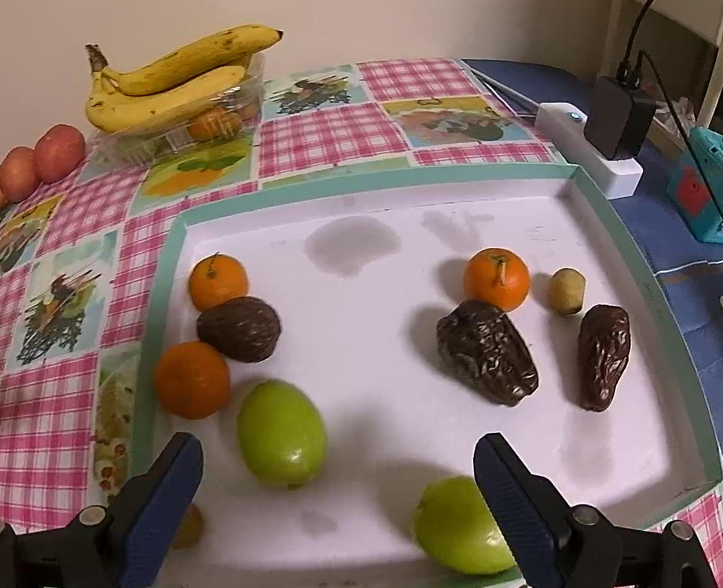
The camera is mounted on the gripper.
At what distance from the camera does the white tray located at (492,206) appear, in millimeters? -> ~254 mm
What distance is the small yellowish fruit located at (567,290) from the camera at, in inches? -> ~7.5 in
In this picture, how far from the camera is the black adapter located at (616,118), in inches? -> ~9.1 in
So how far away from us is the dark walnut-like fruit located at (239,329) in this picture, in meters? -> ~0.178 m
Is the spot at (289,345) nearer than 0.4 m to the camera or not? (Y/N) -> Y
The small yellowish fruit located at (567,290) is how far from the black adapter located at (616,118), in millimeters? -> ~172 mm
